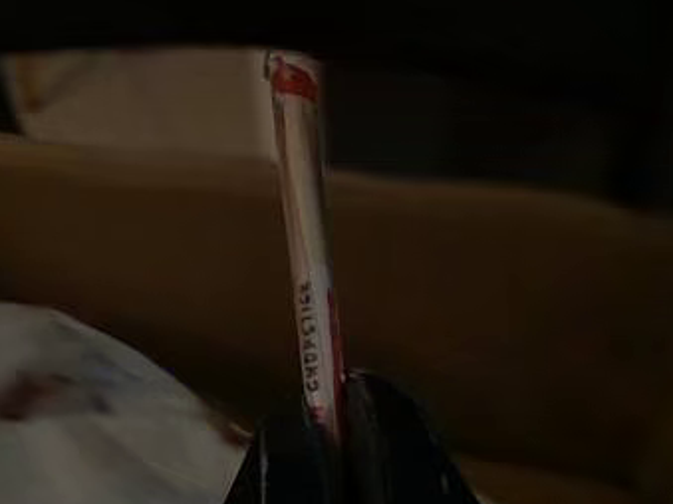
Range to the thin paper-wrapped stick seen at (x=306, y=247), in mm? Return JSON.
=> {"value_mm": 97}
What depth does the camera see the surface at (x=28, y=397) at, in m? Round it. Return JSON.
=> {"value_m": 0.34}
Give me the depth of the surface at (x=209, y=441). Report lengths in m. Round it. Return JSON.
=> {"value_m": 0.33}
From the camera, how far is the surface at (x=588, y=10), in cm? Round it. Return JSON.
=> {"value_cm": 39}
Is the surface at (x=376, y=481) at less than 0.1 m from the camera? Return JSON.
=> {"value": true}
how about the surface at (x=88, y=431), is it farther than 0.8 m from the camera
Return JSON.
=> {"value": false}
